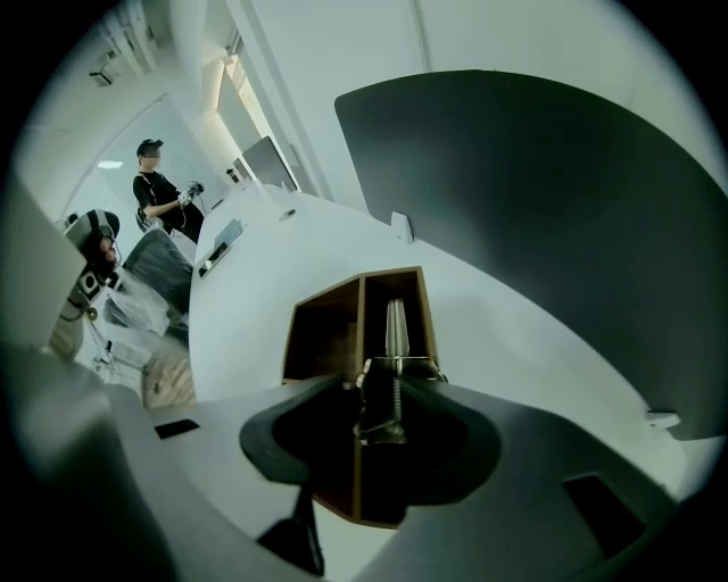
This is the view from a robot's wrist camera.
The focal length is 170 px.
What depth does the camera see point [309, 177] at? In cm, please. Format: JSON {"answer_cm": 59.2}
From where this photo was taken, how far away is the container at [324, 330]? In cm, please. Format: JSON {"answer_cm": 25.8}
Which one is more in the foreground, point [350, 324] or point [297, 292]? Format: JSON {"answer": "point [350, 324]"}
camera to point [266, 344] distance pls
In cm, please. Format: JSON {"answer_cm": 28.6}
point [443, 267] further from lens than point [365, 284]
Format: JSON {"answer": true}
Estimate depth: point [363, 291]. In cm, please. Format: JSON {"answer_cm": 15.1}
